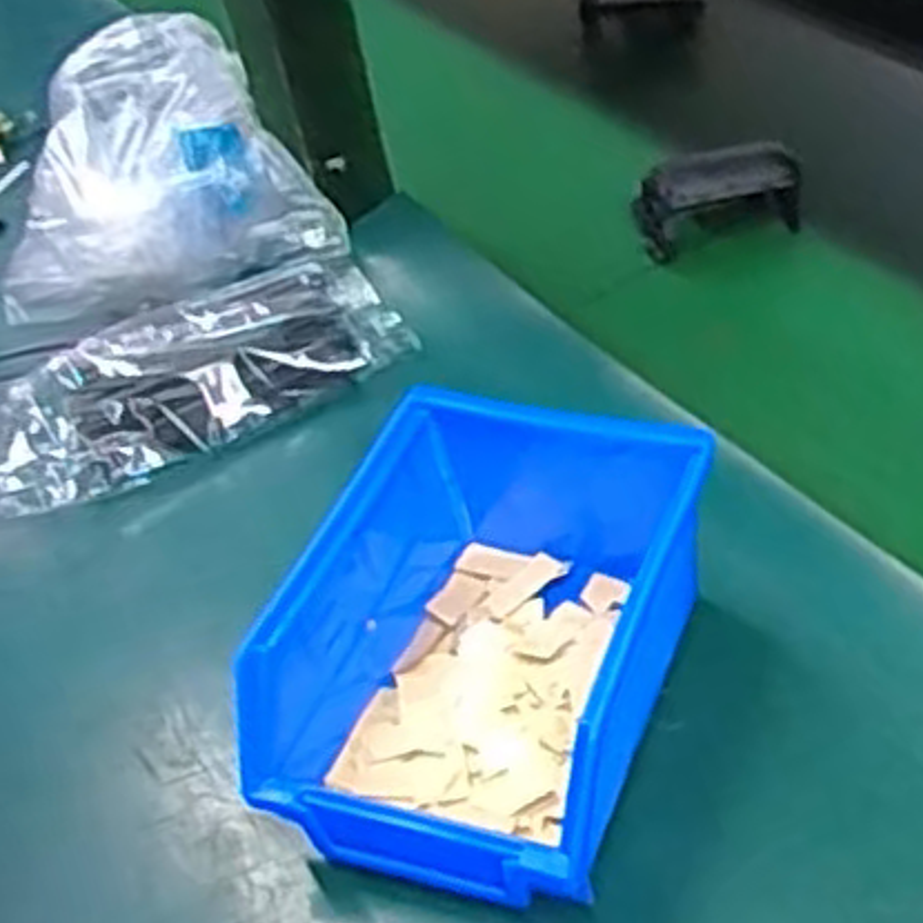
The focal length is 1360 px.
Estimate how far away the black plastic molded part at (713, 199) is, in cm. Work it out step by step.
Edge pixels: (632, 220), (801, 178)
Actual size ≈ 8.0 cm
Size in the image = √((801 − 632)² + (220 − 178)²) = 174 px
Depth = focal length × actual size ÷ size in the image = 1360 × 8.0 ÷ 174 = 62.5 cm
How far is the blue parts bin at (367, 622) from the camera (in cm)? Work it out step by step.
Edge pixels: (547, 409), (380, 874)
Actual size ≈ 15.4 cm
Size in the image = √((547 − 380)² + (874 − 409)²) = 494 px
Depth = focal length × actual size ÷ size in the image = 1360 × 15.4 ÷ 494 = 42.4 cm
